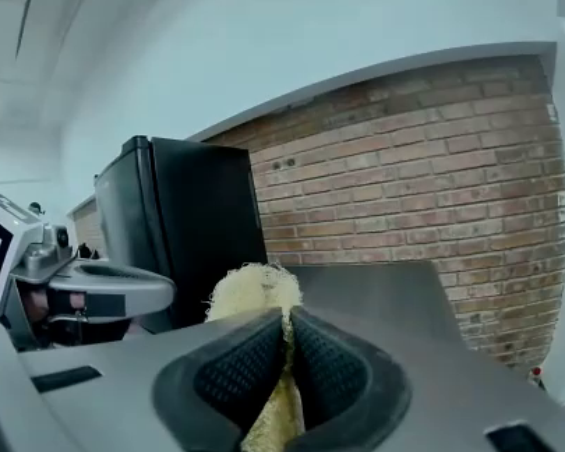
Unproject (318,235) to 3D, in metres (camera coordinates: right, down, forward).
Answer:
(0.149, 0.039, 0.862)

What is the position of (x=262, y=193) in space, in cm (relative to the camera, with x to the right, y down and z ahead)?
(-9.0, -14.9, 95.1)

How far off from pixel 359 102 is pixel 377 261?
2.007ft

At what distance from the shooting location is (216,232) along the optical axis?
555 millimetres

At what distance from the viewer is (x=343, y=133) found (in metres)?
0.731

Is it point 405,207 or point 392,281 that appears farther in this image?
point 405,207

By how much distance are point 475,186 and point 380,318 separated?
0.560 m

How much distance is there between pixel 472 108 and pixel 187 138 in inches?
46.85

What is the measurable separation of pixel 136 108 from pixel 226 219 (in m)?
1.178

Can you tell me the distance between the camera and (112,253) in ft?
1.806

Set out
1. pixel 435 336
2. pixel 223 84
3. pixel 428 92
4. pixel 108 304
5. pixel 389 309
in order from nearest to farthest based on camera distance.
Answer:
pixel 108 304, pixel 435 336, pixel 389 309, pixel 428 92, pixel 223 84

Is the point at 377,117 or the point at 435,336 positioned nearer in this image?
the point at 435,336

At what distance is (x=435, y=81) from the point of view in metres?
0.533

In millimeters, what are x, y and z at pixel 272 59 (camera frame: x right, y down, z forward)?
(-41, -617, 642)

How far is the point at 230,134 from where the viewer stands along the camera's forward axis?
3.194 feet

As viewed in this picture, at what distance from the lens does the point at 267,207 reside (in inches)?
37.55

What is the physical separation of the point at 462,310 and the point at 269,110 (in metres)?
1.104

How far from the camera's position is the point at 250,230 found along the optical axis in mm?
674

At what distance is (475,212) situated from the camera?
22.45 inches

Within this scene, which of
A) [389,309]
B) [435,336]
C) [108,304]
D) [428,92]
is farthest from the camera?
[428,92]

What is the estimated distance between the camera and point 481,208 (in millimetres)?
556

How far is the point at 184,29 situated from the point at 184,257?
1.187 meters
